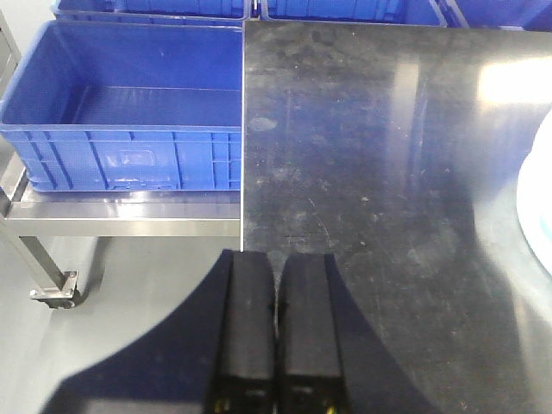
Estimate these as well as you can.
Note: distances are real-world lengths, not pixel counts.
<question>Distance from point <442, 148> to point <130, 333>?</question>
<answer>roughly 36.3 in</answer>
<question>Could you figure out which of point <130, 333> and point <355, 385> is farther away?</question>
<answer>point <130, 333></answer>
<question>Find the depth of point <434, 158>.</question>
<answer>roughly 14.3 in</answer>
